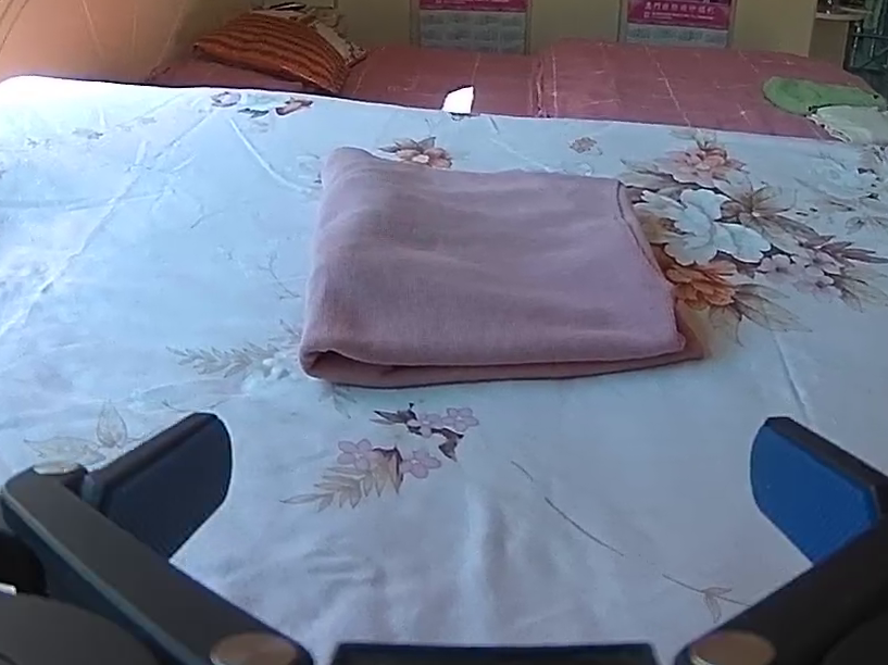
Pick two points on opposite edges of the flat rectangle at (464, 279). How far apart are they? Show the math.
Physical size ≈ 22.3 cm
Edges: (310, 261), (676, 304)
Size in pixels = √((676 − 310)² + (304 − 261)²) = 369 px
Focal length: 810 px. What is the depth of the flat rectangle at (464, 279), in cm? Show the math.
Distance = focal length × physical size ÷ size in pixels = 810 × 22.3 ÷ 369 = 49.0 cm
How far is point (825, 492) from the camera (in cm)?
10.9
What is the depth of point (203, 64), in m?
1.912
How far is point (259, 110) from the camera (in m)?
0.831
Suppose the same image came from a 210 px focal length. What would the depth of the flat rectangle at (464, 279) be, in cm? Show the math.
Distance = focal length × physical size ÷ size in pixels = 210 × 22.3 ÷ 369 = 12.7 cm
